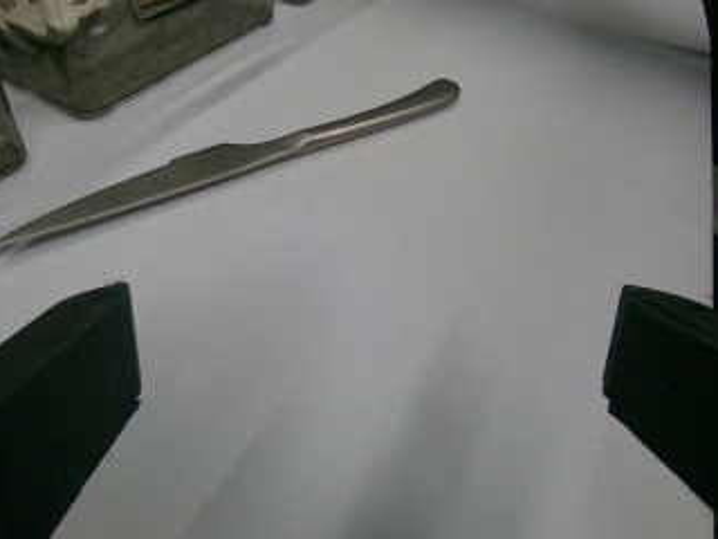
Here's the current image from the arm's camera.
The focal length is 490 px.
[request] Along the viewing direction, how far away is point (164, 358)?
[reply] It's roughly 5.7 in from the lens.
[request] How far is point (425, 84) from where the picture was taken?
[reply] About 11.2 in from the camera.
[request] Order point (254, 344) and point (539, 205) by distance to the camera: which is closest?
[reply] Point (254, 344) is in front.
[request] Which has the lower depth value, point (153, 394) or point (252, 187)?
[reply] Point (153, 394) is closest.
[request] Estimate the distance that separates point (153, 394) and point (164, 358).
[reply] ~0.5 in
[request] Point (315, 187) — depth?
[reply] That's 8.2 in.
